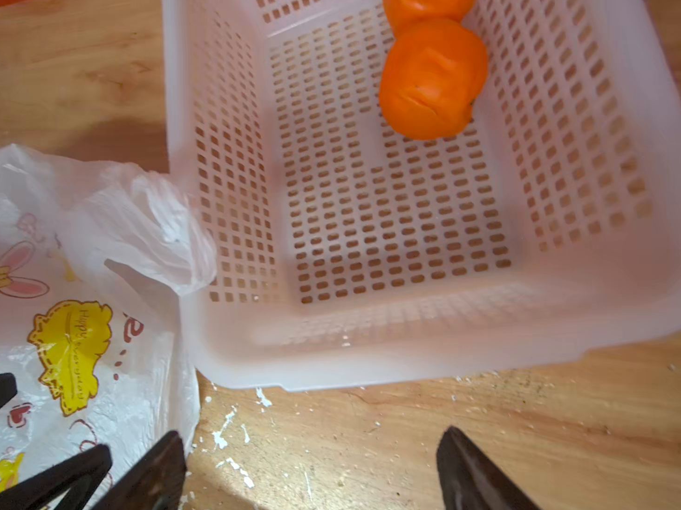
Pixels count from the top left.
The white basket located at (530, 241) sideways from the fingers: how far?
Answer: 158 mm to the right
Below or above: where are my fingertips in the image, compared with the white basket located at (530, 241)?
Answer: Below
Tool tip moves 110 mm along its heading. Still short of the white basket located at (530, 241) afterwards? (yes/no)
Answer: Yes
